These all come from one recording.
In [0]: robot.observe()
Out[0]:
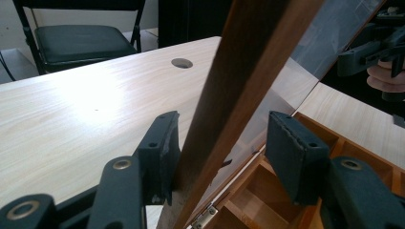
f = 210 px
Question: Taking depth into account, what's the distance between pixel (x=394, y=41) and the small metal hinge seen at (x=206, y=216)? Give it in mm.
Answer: The direct distance between pixel (x=394, y=41) and the small metal hinge seen at (x=206, y=216) works out to 221 millimetres.

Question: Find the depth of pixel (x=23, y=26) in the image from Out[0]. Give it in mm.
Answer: Along the camera's viewing axis, pixel (x=23, y=26) in the image from Out[0] is 740 millimetres out.

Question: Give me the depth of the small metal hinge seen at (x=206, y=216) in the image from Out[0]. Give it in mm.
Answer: The camera sees the small metal hinge seen at (x=206, y=216) in the image from Out[0] at a depth of 161 millimetres.

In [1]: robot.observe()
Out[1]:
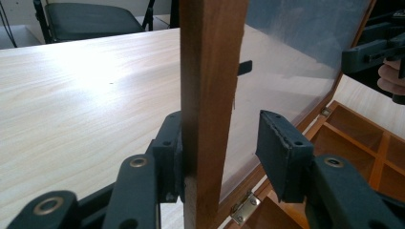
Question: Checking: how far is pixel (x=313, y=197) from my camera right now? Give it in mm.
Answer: The camera sees pixel (x=313, y=197) at a depth of 66 millimetres.

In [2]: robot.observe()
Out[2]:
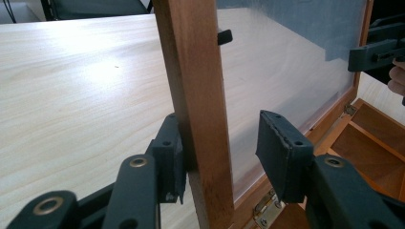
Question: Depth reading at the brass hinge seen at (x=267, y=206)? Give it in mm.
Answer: From the lens, the brass hinge seen at (x=267, y=206) is about 107 millimetres away.

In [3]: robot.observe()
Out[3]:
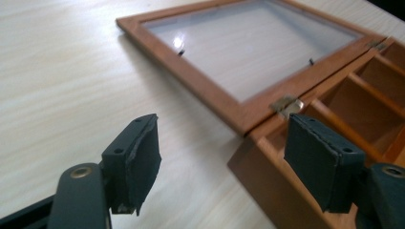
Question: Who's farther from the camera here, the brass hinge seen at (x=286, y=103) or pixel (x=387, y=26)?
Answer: Between pixel (x=387, y=26) and the brass hinge seen at (x=286, y=103), the one that lies farther from the camera is pixel (x=387, y=26).

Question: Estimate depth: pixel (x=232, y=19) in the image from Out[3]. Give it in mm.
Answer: The photo places pixel (x=232, y=19) in the image from Out[3] at a depth of 296 millimetres.

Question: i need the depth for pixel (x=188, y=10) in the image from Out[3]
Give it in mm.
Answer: The distance between the lens and pixel (x=188, y=10) in the image from Out[3] is 281 millimetres.

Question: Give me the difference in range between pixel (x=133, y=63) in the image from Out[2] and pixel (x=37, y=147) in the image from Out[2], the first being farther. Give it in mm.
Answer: The camera's distance to pixel (x=133, y=63) in the image from Out[2] is greater than its distance to pixel (x=37, y=147) in the image from Out[2] by 105 millimetres.

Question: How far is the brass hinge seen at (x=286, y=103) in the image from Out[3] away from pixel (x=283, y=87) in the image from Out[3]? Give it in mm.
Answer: Pixel (x=283, y=87) in the image from Out[3] lies at a distance from the brass hinge seen at (x=286, y=103) in the image from Out[3] of about 19 millimetres.

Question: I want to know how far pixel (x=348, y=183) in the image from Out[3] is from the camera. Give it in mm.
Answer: Along the camera's viewing axis, pixel (x=348, y=183) in the image from Out[3] is 66 millimetres out.

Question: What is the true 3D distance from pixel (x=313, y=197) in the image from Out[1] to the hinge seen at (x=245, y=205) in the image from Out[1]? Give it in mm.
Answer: The Euclidean distance from pixel (x=313, y=197) in the image from Out[1] to the hinge seen at (x=245, y=205) in the image from Out[1] measures 61 millimetres.

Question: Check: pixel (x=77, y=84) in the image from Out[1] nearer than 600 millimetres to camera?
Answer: yes

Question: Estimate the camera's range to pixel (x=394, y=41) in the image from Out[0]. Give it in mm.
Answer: Pixel (x=394, y=41) in the image from Out[0] is at a depth of 182 millimetres.

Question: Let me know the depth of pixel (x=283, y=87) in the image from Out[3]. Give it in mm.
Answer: Pixel (x=283, y=87) in the image from Out[3] appears at a camera distance of 159 millimetres.

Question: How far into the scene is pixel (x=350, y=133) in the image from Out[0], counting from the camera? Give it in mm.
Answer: The photo places pixel (x=350, y=133) in the image from Out[0] at a depth of 375 millimetres.

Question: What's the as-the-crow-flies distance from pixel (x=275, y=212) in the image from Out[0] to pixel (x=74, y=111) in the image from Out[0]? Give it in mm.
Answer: Pixel (x=275, y=212) in the image from Out[0] and pixel (x=74, y=111) in the image from Out[0] are 293 millimetres apart.

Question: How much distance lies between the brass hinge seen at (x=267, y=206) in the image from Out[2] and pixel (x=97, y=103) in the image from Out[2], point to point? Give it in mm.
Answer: In the real scene, the brass hinge seen at (x=267, y=206) in the image from Out[2] and pixel (x=97, y=103) in the image from Out[2] are separated by 183 millimetres, point to point.

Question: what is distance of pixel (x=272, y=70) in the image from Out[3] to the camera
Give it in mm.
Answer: Seen from the camera, pixel (x=272, y=70) in the image from Out[3] lies at a depth of 246 millimetres.

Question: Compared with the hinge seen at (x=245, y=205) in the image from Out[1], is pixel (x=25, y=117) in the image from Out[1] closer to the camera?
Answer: no

